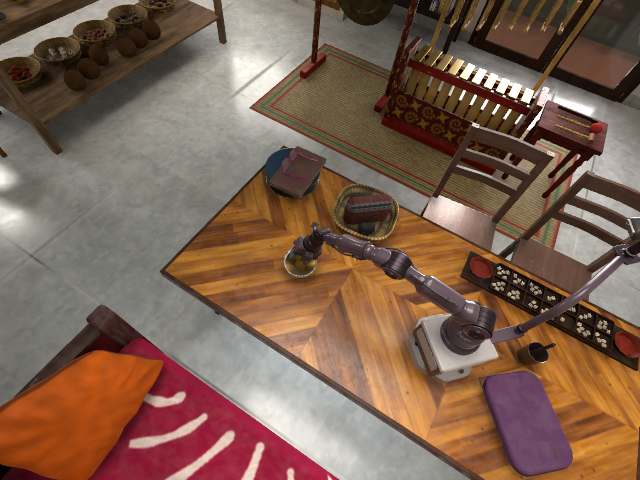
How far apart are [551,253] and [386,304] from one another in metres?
1.205

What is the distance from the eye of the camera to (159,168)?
8.481 feet

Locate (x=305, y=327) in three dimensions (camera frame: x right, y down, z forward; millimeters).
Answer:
(-54, 326, 1289)

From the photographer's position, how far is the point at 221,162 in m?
2.672

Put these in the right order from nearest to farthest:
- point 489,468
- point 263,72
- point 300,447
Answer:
point 489,468
point 300,447
point 263,72

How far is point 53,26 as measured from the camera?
3383mm

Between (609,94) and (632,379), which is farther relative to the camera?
(609,94)

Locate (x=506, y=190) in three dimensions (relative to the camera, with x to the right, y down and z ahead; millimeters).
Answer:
(1004, -267, 1861)

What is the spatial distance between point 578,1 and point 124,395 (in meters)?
3.194

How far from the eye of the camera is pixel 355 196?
154.0 centimetres

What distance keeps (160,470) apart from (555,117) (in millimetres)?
3034

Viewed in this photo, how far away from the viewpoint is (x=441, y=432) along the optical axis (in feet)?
3.764

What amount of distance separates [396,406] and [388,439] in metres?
0.782

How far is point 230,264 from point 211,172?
4.710ft

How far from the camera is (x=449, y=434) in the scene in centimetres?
114.6

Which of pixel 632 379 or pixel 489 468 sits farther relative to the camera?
pixel 632 379

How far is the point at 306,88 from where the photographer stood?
3239mm

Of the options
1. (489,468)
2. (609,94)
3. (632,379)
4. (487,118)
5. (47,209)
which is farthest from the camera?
(609,94)

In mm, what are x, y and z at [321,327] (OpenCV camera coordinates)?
(6, 328, 1294)

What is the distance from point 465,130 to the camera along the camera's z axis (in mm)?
2739

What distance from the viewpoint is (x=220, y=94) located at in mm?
3085

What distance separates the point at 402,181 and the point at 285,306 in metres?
1.771

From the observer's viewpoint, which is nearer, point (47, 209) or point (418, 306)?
point (418, 306)
